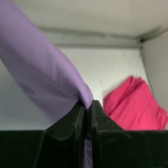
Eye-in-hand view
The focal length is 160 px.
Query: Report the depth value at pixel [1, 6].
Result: approximately 12.8 cm
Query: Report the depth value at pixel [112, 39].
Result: approximately 59.7 cm
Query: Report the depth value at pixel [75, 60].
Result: approximately 47.3 cm
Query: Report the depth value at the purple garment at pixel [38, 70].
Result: approximately 14.8 cm
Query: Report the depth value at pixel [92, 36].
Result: approximately 54.1 cm
